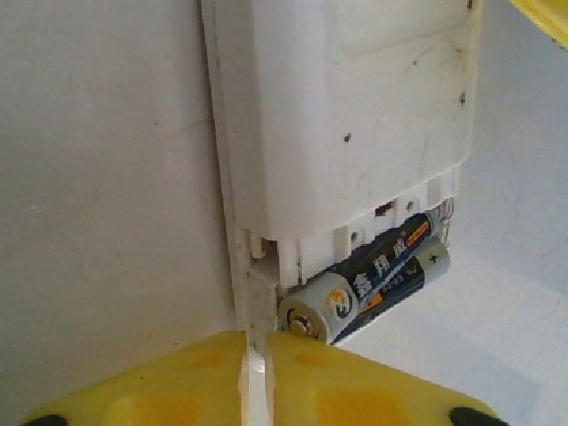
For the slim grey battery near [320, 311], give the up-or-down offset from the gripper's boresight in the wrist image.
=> 0.5 inches up
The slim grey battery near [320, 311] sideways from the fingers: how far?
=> 0.4 inches to the right
